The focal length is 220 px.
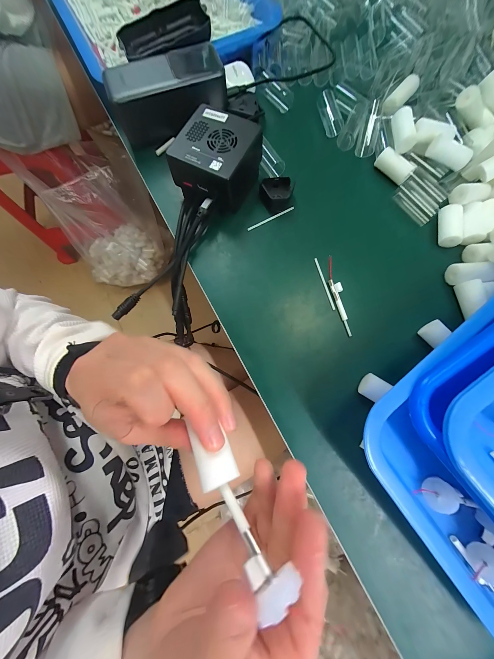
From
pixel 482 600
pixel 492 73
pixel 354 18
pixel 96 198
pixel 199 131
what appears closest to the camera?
pixel 482 600

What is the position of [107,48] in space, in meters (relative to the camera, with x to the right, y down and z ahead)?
(-0.195, -0.394, 0.313)

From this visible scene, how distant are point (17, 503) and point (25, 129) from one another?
822 mm

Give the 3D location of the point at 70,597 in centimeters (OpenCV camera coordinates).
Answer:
(-16.4, 24.9, 20.8)

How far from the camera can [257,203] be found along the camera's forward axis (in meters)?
0.258

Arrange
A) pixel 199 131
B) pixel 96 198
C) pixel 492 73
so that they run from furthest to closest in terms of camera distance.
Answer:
pixel 96 198 > pixel 492 73 > pixel 199 131

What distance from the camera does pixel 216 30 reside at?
0.317 metres

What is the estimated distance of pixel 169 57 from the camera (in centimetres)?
25.9

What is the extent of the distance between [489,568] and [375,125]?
16.86 inches

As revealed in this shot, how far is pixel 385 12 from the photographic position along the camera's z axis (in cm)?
32.6

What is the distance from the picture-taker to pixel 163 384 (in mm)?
108

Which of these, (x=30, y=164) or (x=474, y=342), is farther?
(x=30, y=164)

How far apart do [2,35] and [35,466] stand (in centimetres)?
86.3

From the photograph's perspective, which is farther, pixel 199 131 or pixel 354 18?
pixel 354 18

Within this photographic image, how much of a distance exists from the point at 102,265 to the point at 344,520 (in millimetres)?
1062

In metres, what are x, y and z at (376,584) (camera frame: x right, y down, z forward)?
(0.102, 0.202, 0.177)

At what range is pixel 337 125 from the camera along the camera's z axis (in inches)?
10.96

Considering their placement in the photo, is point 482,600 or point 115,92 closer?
point 482,600

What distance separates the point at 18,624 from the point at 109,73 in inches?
19.02

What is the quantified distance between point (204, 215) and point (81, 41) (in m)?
0.277

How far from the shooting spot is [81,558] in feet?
0.782

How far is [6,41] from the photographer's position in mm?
481

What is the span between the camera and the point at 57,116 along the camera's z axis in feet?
1.774
